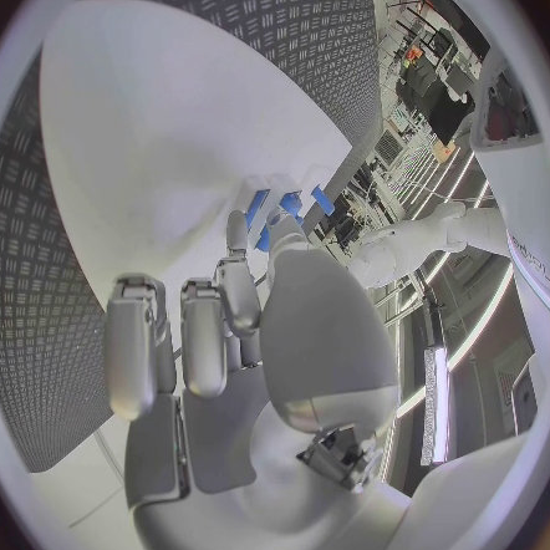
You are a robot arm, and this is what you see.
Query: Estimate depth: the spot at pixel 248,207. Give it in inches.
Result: 5.8 in
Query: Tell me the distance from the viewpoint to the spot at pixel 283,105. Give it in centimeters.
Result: 9.1 cm
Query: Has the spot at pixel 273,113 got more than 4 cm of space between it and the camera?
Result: yes
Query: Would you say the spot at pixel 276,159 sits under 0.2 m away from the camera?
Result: yes
